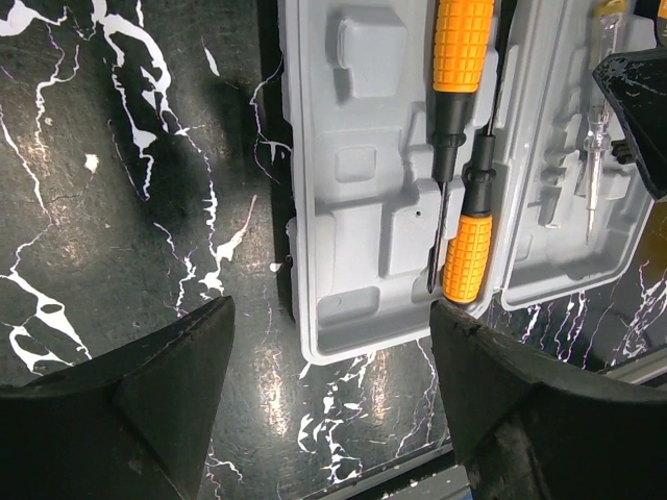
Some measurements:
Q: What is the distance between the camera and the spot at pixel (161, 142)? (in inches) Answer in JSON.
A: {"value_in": 6.3}
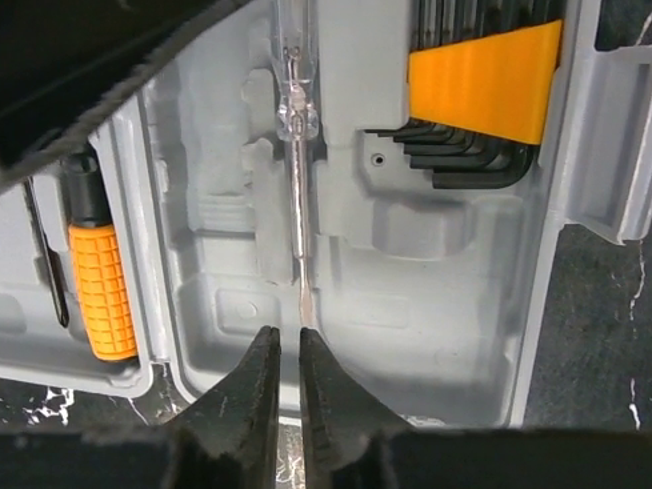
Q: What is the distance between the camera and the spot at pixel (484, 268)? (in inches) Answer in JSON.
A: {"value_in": 6.6}
